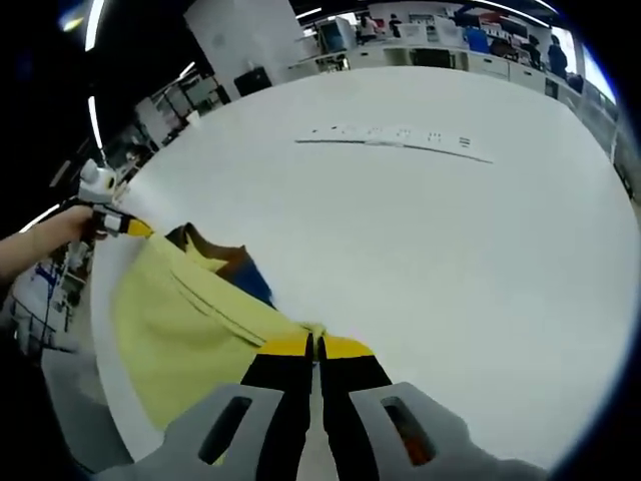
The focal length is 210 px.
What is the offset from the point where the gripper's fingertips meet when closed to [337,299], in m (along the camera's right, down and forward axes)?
(0.003, -0.014, 0.022)

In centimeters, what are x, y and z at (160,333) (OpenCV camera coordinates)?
(-17.6, 10.4, 17.6)

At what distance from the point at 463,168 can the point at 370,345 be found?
0.20 metres

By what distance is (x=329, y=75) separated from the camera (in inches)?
25.25

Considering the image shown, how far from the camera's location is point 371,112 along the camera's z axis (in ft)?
1.03

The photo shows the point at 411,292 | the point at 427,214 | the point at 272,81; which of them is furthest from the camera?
the point at 272,81

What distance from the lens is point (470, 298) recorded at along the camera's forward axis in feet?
0.37

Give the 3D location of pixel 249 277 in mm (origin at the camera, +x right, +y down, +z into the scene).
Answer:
(-58, 31, 178)

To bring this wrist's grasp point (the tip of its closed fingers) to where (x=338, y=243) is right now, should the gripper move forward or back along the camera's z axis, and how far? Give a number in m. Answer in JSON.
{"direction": "forward", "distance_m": 0.051}

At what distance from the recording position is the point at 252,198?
0.26m

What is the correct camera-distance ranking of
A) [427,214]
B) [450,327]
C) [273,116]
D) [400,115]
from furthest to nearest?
[273,116] → [400,115] → [427,214] → [450,327]

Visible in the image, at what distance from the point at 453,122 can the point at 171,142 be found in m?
1.61

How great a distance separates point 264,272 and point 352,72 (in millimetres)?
776

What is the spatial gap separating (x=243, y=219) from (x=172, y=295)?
12.4 cm

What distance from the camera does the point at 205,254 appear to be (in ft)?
0.72

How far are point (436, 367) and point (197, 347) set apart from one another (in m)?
0.19

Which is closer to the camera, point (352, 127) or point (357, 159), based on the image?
point (357, 159)

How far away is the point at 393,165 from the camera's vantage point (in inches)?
8.39

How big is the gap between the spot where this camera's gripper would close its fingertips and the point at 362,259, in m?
0.06

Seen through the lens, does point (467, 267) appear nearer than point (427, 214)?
Yes

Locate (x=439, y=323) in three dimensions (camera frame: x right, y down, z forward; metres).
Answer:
(0.079, 0.053, 0.113)

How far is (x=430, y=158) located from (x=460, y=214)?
0.286 feet

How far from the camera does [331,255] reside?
0.17 metres

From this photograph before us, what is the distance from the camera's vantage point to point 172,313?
0.18 metres

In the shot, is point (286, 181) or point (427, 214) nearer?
point (427, 214)

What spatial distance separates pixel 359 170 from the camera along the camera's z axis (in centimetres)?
22.6

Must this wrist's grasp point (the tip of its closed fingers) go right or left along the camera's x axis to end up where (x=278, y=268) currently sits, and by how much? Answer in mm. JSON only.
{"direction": "left", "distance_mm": 44}
